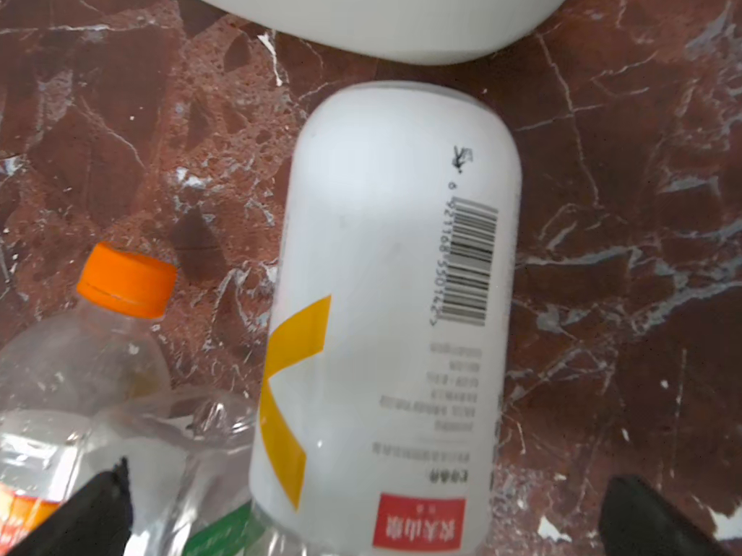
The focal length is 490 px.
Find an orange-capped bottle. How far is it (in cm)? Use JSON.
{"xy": [85, 359], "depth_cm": 15.9}
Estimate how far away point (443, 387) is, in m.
0.113
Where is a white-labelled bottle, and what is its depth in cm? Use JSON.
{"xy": [379, 410], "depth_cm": 11.0}
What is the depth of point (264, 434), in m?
0.124
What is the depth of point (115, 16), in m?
0.253
